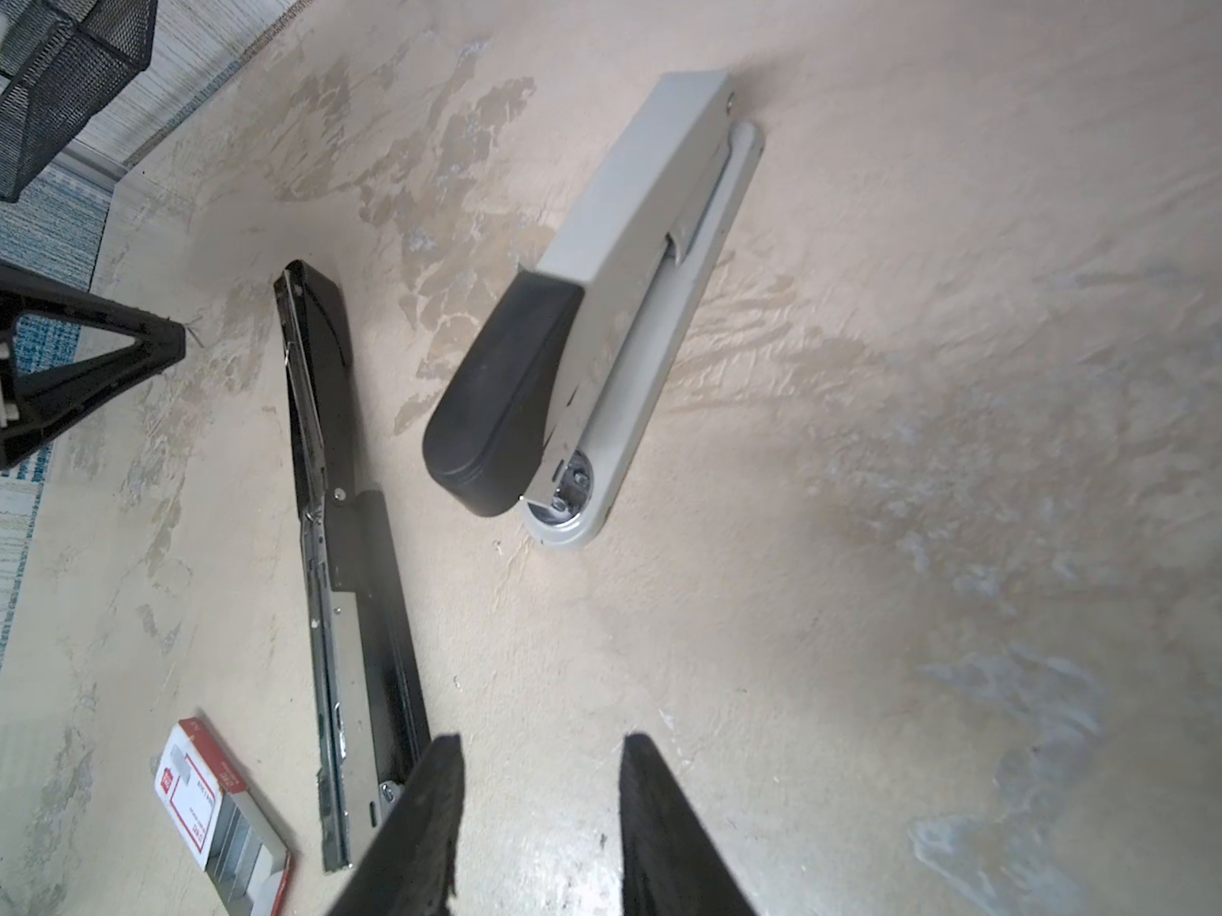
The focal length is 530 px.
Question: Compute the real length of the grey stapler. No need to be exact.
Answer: About 143 millimeters

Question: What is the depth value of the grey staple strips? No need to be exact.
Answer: About 258 millimeters

